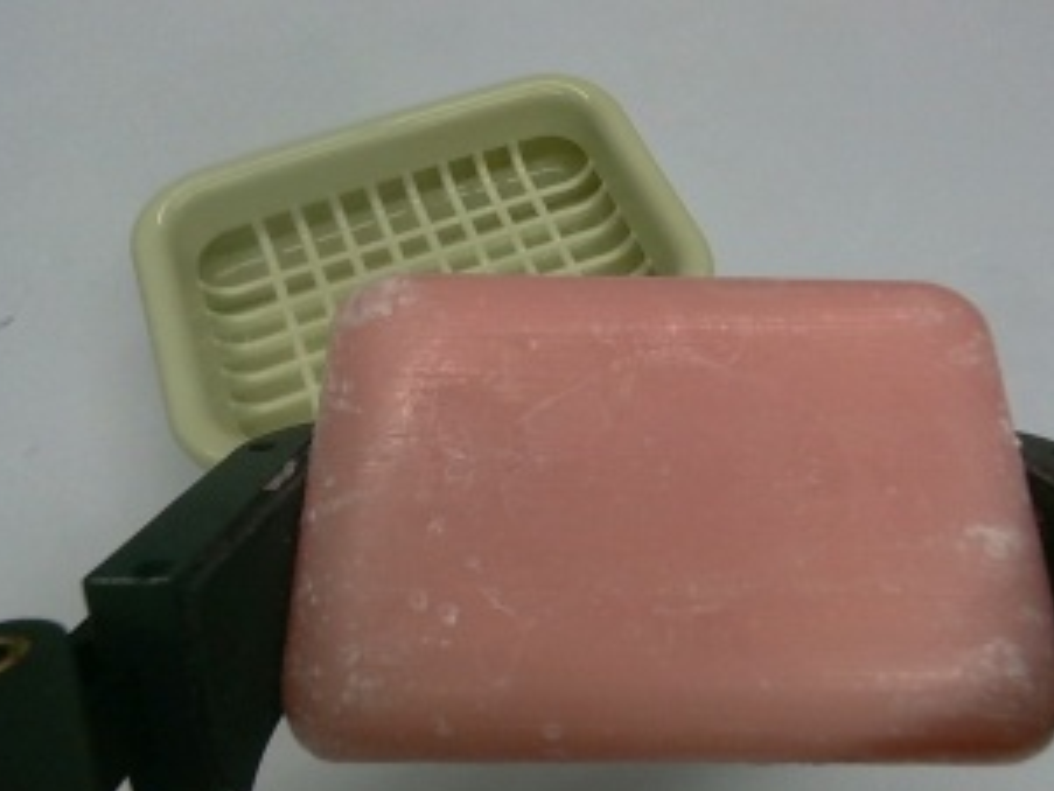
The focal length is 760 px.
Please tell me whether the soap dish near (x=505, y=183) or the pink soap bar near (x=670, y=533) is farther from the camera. soap dish
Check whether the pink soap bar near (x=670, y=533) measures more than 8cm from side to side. No.
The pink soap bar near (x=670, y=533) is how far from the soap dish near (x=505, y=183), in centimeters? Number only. 15.1
